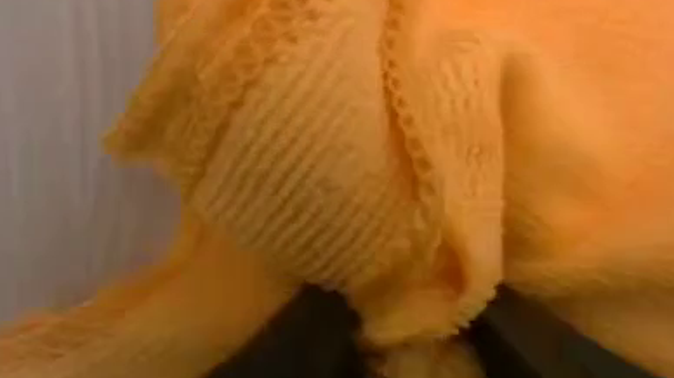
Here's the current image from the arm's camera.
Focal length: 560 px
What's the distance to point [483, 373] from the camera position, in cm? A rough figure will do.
8 cm

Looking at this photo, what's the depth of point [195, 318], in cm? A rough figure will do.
9 cm

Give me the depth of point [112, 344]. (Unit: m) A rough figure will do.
0.09 m

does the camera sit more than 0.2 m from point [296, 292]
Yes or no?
No

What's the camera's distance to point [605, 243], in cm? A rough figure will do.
9 cm

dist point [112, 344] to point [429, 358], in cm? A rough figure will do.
5 cm

